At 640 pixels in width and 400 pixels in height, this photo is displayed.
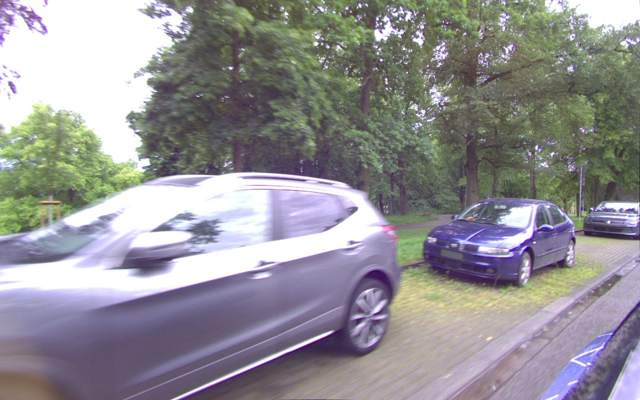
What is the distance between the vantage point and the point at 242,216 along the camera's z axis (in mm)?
2323

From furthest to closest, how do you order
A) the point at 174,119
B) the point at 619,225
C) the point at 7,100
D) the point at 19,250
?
the point at 7,100
the point at 619,225
the point at 174,119
the point at 19,250

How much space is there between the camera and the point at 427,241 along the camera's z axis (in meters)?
6.31

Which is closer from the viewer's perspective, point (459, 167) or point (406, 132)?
point (406, 132)

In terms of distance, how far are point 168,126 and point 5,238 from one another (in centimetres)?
547

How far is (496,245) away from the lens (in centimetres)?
539

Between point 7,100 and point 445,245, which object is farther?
point 7,100

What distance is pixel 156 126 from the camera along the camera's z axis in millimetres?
8401

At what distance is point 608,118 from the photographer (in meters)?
26.3

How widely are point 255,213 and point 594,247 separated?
11768 millimetres

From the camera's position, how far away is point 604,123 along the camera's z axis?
25562 millimetres

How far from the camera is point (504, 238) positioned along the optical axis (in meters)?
5.43

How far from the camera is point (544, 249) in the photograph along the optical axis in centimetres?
588

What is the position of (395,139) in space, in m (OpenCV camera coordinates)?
(2.95, -2.03, 12.26)

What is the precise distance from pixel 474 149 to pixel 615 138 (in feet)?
45.0

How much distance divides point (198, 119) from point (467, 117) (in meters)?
13.3

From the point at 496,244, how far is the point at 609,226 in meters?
11.6

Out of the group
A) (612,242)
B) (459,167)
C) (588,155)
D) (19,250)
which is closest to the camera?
(19,250)

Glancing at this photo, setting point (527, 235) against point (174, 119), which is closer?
point (527, 235)

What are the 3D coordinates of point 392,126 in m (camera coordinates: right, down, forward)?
(2.98, -2.61, 12.87)

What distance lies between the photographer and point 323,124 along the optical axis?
30.3ft

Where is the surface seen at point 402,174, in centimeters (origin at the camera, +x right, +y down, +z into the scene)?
(857, -208, 3255)

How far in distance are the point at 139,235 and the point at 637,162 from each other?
33.2 metres
